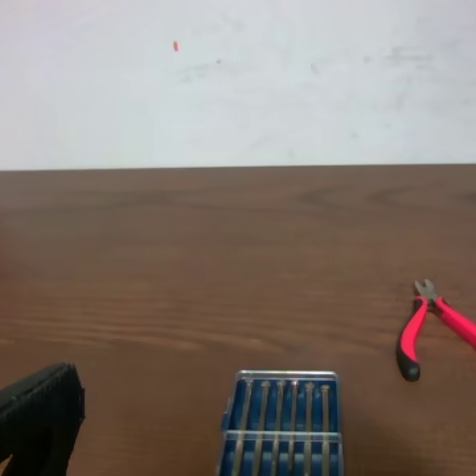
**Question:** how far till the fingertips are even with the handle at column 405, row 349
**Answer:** roughly 16.7 cm

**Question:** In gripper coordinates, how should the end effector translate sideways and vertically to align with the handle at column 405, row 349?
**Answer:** right 8.0 cm, down 13.2 cm

